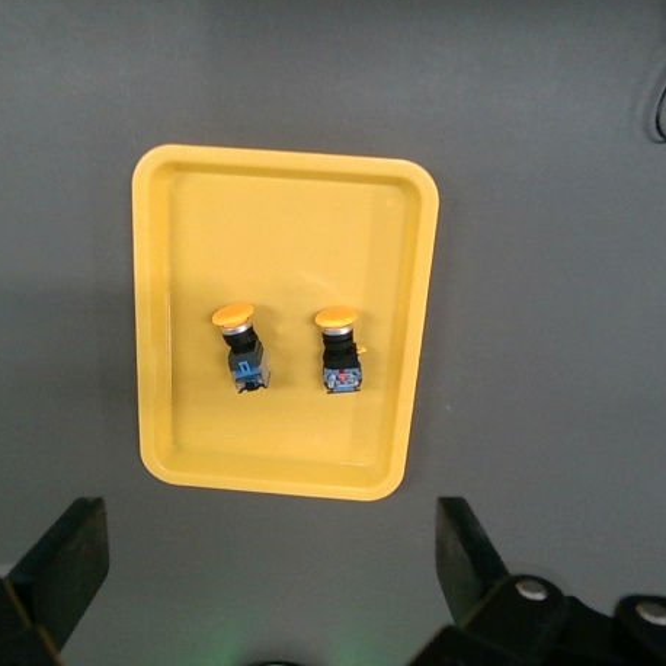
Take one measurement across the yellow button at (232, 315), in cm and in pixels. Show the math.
Physical span ~ 3.9 cm
Opposite edges: (212, 319), (254, 312)
Span in pixels = sqrt((254 - 212)**2 + (319 - 312)**2) = 43 px
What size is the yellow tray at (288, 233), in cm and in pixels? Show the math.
Physical span ~ 33.2 cm
Opposite edges: (264, 490), (288, 153)
Span in pixels = sqrt((288 - 264)**2 + (490 - 153)**2) = 338 px
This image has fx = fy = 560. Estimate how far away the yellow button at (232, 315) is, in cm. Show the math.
Distance = focal length * physical span / span in pixels = 560 * 3.9 / 43 = 50.8 cm
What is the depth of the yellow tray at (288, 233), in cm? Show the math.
Distance = focal length * physical span / span in pixels = 560 * 33.2 / 338 = 55.0 cm
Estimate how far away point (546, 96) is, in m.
0.48
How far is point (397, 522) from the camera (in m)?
0.61
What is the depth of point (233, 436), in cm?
59.1
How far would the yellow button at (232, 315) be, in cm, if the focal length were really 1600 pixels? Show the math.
Distance = focal length * physical span / span in pixels = 1600 * 3.9 / 43 = 145.1 cm
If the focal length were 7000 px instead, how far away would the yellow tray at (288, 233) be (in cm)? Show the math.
Distance = focal length * physical span / span in pixels = 7000 * 33.2 / 338 = 687.6 cm
